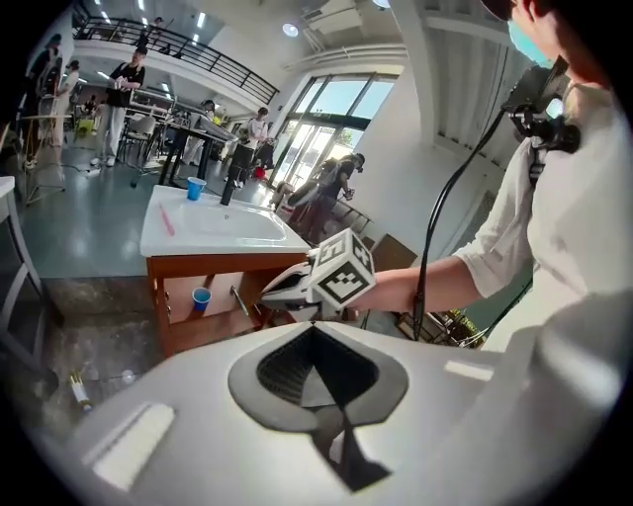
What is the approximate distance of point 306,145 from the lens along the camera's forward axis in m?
3.752

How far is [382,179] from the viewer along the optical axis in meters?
2.301

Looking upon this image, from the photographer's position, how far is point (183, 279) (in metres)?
0.544

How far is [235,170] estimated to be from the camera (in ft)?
1.764

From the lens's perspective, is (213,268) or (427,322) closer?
(213,268)

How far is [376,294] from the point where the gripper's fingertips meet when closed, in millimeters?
153

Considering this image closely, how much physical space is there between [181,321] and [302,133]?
5086 millimetres

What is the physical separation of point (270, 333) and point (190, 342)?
86.8 cm

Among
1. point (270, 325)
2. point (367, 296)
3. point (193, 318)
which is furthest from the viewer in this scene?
point (270, 325)

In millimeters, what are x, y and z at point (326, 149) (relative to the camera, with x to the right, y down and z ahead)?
(326, -2576, 3360)

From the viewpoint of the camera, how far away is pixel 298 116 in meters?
3.893

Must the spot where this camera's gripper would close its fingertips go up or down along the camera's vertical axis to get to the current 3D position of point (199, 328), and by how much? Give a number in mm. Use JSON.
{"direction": "down", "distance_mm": 375}

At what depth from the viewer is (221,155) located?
3455mm

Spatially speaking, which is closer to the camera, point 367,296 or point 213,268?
point 367,296

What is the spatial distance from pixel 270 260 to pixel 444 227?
247.3 cm

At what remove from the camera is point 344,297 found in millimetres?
190

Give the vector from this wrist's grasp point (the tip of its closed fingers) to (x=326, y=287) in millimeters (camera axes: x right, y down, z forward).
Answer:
(8, -8, 72)

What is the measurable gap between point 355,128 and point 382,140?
3.811ft

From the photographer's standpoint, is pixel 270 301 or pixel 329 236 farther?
pixel 329 236

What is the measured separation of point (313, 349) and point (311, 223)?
232.2 cm

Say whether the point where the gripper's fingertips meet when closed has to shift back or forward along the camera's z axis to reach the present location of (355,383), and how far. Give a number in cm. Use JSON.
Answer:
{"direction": "back", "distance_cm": 4.5}

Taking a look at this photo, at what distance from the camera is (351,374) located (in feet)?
0.223

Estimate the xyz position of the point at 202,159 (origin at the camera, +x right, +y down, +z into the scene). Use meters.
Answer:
(-1.187, -0.973, 1.218)

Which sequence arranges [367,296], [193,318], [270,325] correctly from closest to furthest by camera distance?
[367,296] < [193,318] < [270,325]

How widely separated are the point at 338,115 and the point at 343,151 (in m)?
1.264

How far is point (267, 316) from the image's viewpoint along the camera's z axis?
0.866 m

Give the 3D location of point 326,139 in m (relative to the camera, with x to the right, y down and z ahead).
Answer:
(0.339, -2.933, 3.394)
